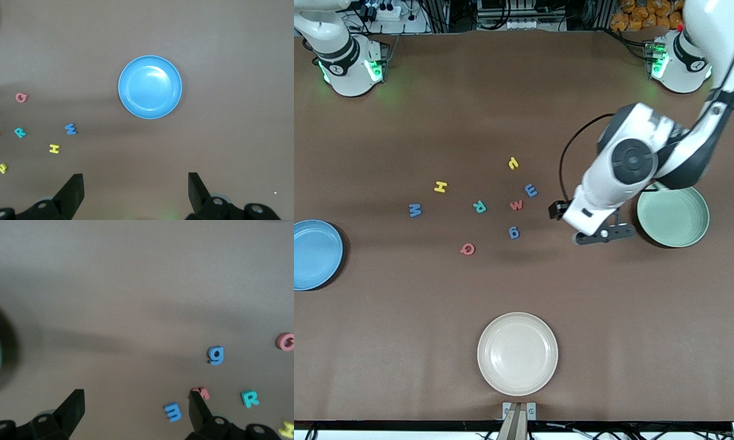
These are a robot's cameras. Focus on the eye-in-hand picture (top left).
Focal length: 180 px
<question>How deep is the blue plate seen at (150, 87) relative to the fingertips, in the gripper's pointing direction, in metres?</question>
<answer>0.42 m.</answer>
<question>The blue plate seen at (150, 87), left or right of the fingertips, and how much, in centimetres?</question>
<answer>Right 2 cm.</answer>
